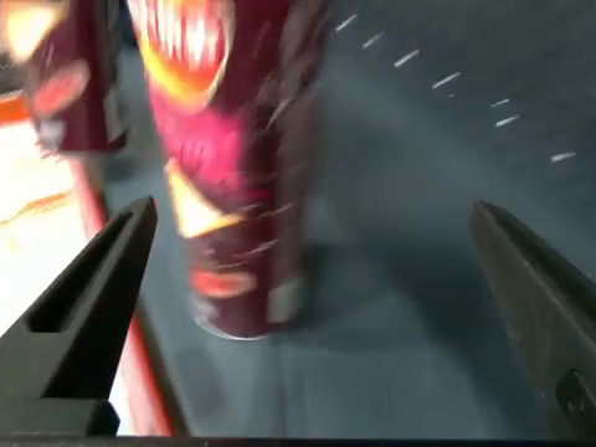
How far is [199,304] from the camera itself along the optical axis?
222mm

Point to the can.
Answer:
(231,186)

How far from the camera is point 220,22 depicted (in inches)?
4.52

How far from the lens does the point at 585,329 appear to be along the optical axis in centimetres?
7.9

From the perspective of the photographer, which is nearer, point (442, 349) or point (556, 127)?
point (442, 349)

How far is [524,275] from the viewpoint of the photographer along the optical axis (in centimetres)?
9.6

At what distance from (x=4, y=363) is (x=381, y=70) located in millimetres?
426

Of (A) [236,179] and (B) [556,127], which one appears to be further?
(B) [556,127]

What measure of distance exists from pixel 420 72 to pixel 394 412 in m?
0.305

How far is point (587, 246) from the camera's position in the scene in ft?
0.963

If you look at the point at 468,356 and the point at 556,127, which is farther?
the point at 556,127

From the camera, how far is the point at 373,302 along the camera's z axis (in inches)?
10.61

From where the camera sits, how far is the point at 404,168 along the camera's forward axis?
356mm

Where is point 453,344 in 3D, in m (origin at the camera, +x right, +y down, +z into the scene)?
(0.094, 0.073, 0.252)

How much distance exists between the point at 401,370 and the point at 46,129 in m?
0.280

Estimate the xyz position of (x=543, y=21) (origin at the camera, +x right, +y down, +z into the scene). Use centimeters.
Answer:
(17.9, -14.8, 30.5)

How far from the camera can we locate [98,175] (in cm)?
32.4

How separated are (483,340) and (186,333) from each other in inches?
7.12
